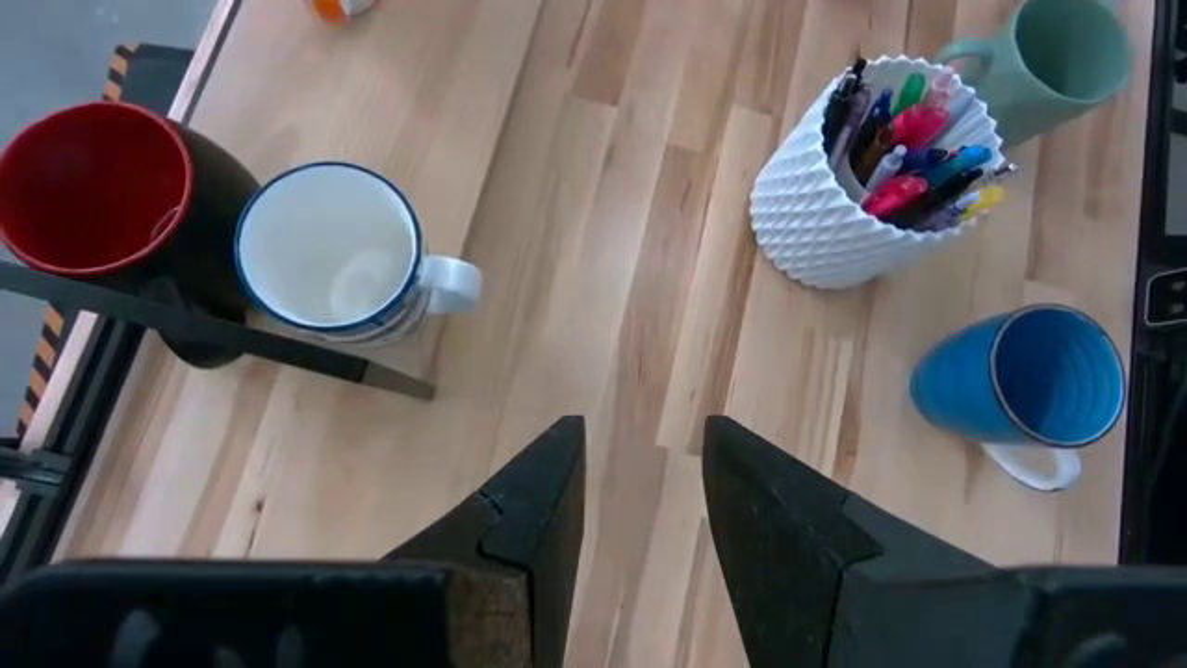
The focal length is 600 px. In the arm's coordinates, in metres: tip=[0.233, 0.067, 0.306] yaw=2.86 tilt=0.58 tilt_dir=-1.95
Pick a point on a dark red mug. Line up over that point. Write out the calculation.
Dark red mug: at (125, 192)
Spot straight below the gripper: (584, 469)
Offset right in the picture ~ -0.254 m
Offset up in the picture ~ 0.144 m
Picture right, in the arm's axes = (cos(yaw), sin(yaw)) = (cos(2.86), sin(2.86)) = (-0.961, 0.278)
Picture up, in the arm's axes = (-sin(yaw), cos(yaw)) = (-0.278, -0.961)
Move = offset right * picture right + offset up * picture up = -0.254 * (-0.961, 0.278) + 0.144 * (-0.278, -0.961) = (0.204, -0.209) m
Target = tip + move = (0.233, 0.067) + (0.204, -0.209) = (0.437, -0.142) m
Distance to move = sqrt(0.204**2 + (-0.209)**2) = 0.292 m
Already lined up (within 0.02 m)? 0.292 >= 0.02, so no
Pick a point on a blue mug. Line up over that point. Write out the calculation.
Blue mug: at (1021, 381)
Spot straight below the gripper: (584, 469)
Offset right in the picture ~ 0.307 m
Offset up in the picture ~ 0.060 m
Picture right, in the arm's axes = (cos(yaw), sin(yaw)) = (cos(2.86), sin(2.86)) = (-0.961, 0.278)
Picture up, in the arm's axes = (-sin(yaw), cos(yaw)) = (-0.278, -0.961)
Move = offset right * picture right + offset up * picture up = 0.307 * (-0.961, 0.278) + 0.060 * (-0.278, -0.961) = (-0.312, 0.028) m
Target = tip + move = (0.233, 0.067) + (-0.312, 0.028) = (-0.079, 0.095) m
Distance to move = sqrt((-0.312)**2 + 0.028**2) = 0.313 m
Already lined up (within 0.02 m)? 0.313 >= 0.02, so no
